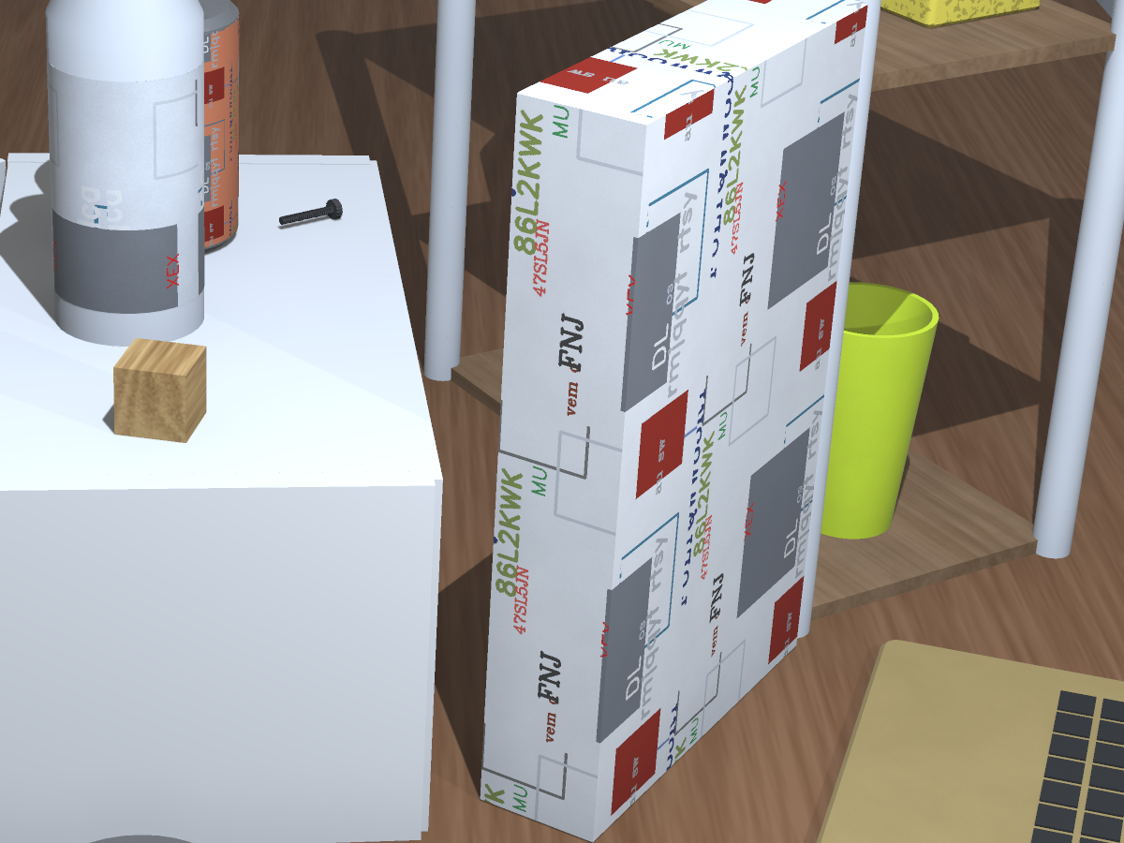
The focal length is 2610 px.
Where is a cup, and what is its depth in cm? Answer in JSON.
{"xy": [875, 406], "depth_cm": 126.2}
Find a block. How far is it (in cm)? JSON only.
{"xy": [160, 390], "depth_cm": 100.4}
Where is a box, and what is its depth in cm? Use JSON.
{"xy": [661, 392], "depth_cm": 100.5}
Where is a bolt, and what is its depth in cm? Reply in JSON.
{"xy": [330, 210], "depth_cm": 122.8}
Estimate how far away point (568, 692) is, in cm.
104.4
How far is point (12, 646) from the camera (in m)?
0.997
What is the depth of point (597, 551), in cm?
101.1
